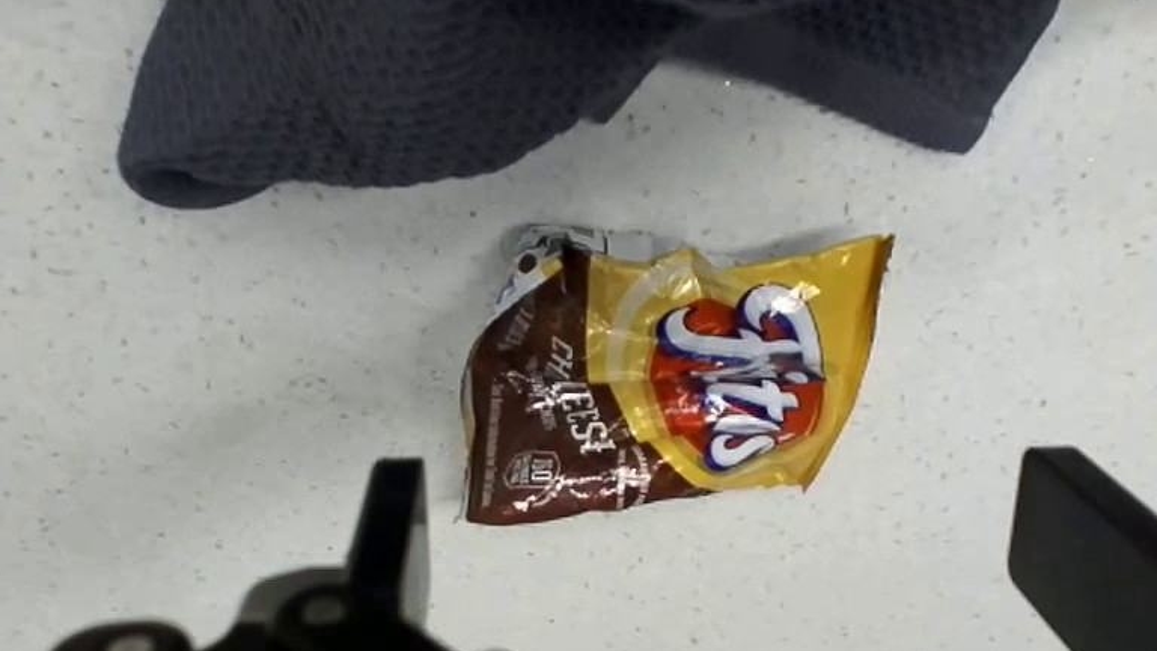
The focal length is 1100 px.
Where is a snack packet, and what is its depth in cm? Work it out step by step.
Position in the image: (663, 365)
Endpoints: (466, 373), (858, 386)
Span in pixels = √((858 - 466)² + (386 - 373)²) = 392 px
True span ≈ 12.1 cm
Depth = focal length · true span / span in pixels = 1100 · 12.1 / 392 = 34.0 cm
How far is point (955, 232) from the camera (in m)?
0.344
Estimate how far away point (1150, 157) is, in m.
0.329
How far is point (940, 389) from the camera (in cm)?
38.2
